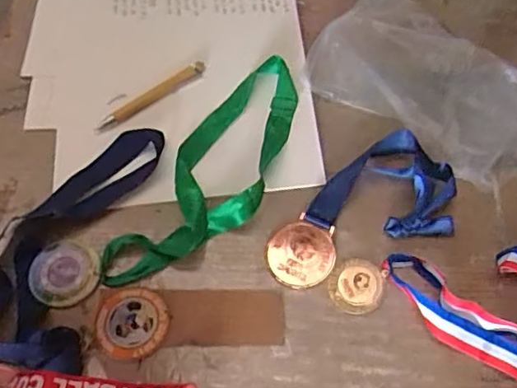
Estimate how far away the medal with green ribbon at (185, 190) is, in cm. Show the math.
Opposite edges: (39, 302), (294, 84)
Real span ≈ 31.6 cm
Apparent span = sqrt((294 - 39)^2 + (302 - 84)^2) = 335 px
Focal length ≈ 580 px
Distance from the camera = focal length * real span / apparent span = 580 * 31.6 / 335 = 54.7 cm
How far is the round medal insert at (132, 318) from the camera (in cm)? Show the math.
Opposite edges: (94, 322), (170, 322)
Real span ≈ 6.5 cm
Apparent span = 170 - 94 = 76 px
Distance from the camera = focal length * real span / apparent span = 580 * 6.5 / 76 = 49.6 cm
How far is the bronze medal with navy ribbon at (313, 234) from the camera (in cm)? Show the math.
Opposite edges: (264, 252), (455, 179)
Real span ≈ 18.7 cm
Apparent span = sqrt((455 - 264)^2 + (252 - 179)^2) = 204 px
Distance from the camera = focal length * real span / apparent span = 580 * 18.7 / 204 = 53.2 cm
